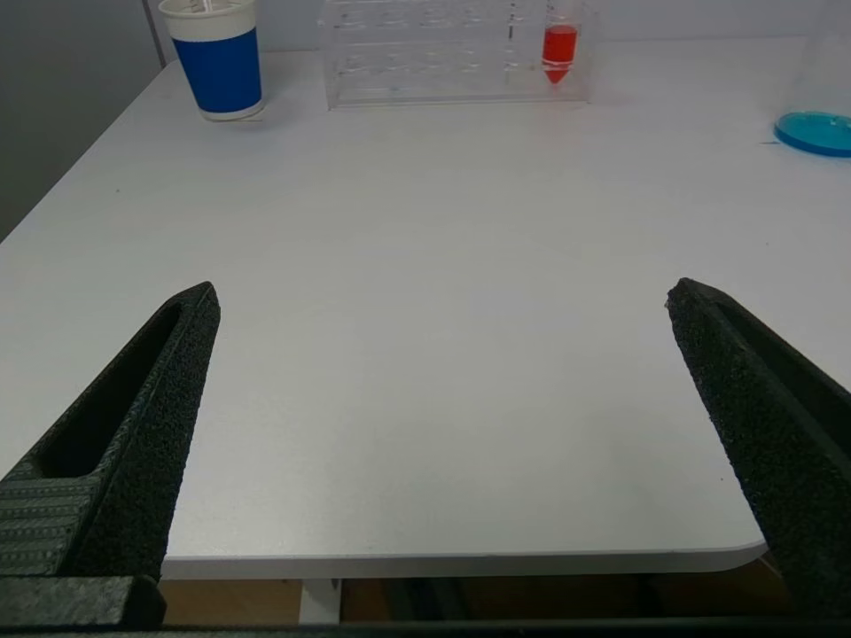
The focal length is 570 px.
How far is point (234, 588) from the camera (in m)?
0.246
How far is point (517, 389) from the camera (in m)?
0.269
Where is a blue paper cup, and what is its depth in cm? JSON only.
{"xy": [228, 91], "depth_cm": 49.7}
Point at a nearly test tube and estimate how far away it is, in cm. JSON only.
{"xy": [563, 41], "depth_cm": 49.0}
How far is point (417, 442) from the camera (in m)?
0.251
